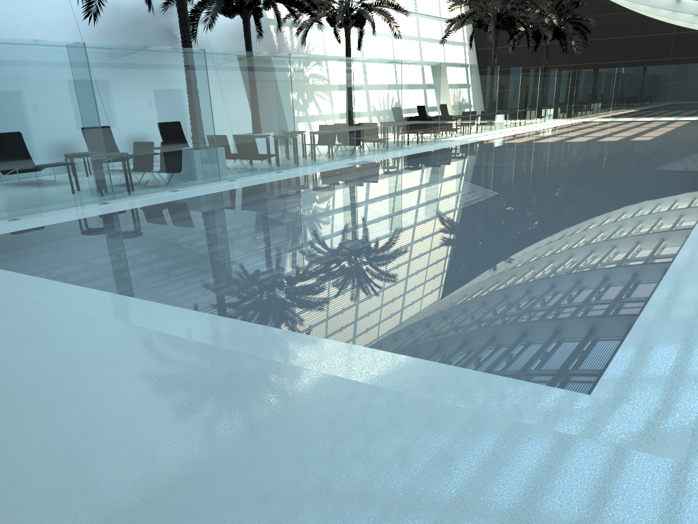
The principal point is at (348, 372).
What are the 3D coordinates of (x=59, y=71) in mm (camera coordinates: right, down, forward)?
(-4885, -5072, 10033)

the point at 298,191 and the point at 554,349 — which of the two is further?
the point at 298,191

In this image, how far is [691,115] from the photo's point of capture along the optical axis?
32405 mm

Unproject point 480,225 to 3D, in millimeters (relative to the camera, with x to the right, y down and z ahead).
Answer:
(1796, -2013, 8134)

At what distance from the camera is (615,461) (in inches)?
110

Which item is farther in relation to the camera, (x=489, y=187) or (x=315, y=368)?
(x=489, y=187)

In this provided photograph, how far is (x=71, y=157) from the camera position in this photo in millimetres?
10497

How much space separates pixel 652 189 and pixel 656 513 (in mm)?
9780

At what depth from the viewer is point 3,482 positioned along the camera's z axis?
2815 mm

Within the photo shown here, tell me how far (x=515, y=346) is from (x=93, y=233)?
687 cm

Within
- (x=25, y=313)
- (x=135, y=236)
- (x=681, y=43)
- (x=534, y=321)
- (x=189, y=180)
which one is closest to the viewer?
(x=534, y=321)

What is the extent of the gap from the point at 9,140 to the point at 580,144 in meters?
17.0

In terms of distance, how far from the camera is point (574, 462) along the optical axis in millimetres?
2799

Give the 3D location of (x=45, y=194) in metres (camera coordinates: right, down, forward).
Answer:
(-5.24, -3.07, 10.25)

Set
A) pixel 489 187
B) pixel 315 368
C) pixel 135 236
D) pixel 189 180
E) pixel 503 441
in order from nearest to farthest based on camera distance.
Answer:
pixel 503 441, pixel 315 368, pixel 135 236, pixel 489 187, pixel 189 180

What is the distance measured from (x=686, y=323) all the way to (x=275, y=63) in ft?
41.8

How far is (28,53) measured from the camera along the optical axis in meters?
9.57

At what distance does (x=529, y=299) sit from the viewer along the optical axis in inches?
203

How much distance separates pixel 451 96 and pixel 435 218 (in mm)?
15832

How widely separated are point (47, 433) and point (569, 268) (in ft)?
16.3

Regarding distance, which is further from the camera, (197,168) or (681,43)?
(681,43)

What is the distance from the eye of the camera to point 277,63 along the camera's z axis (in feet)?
46.8

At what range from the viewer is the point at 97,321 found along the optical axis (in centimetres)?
491
